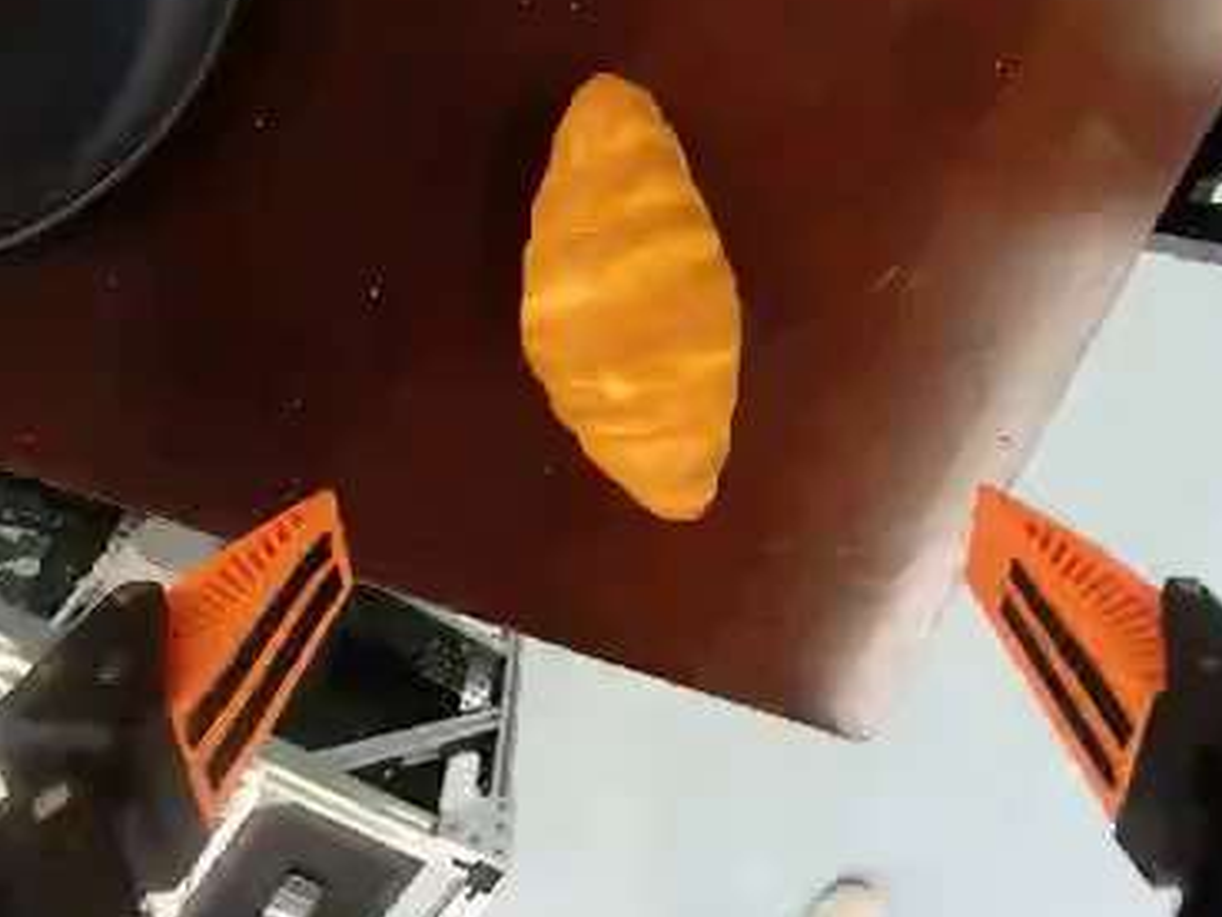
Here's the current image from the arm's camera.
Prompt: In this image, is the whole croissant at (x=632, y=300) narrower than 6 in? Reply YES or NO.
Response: YES

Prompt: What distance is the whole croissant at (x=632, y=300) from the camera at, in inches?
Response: 9 in

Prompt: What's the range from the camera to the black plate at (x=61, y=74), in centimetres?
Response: 24 cm

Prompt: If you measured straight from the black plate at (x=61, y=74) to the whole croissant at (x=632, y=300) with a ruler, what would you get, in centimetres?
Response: 19 cm

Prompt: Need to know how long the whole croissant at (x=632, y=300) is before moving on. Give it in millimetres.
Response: 123 mm

